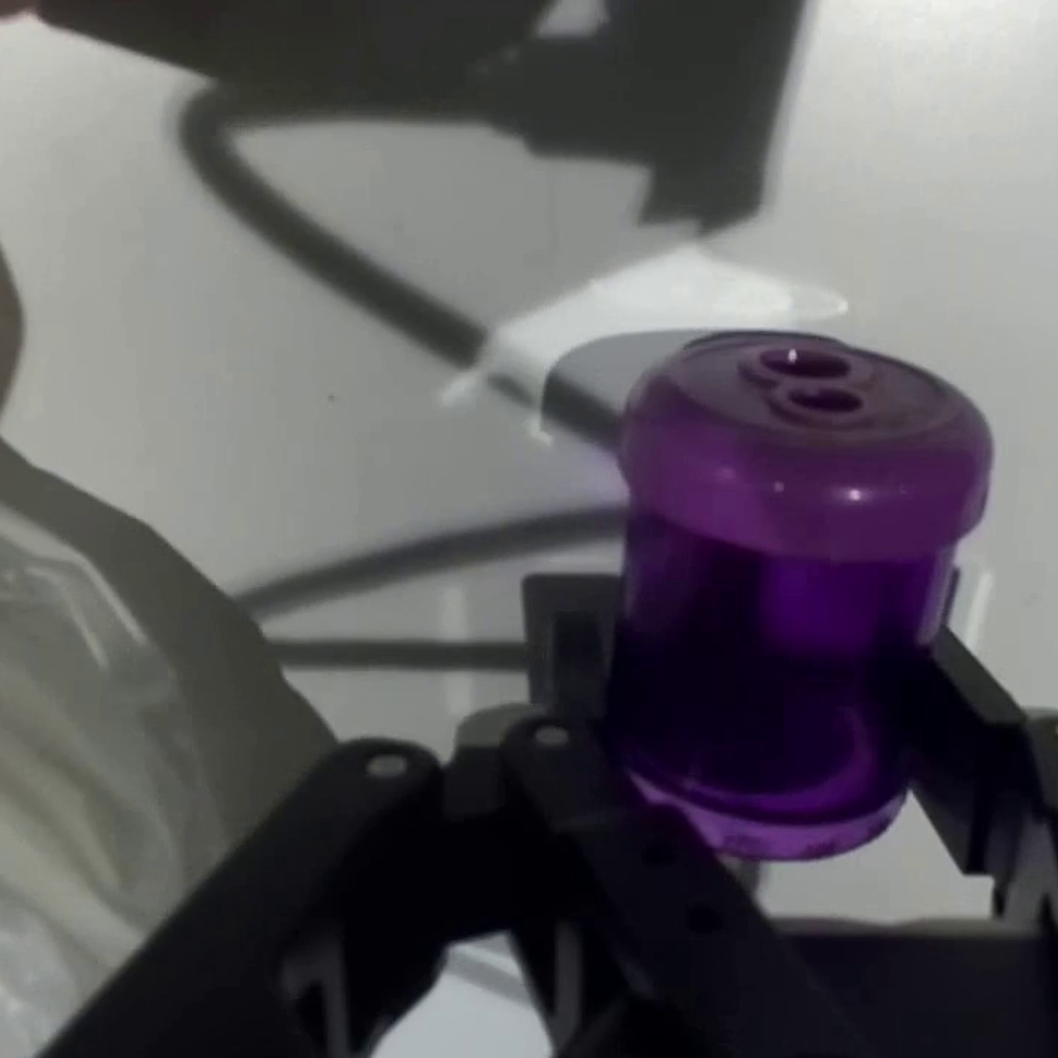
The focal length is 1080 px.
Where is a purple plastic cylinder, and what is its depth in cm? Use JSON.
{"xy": [806, 454], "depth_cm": 12.3}
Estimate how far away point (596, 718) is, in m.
0.134
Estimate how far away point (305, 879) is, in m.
0.099
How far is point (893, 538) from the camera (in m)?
0.124
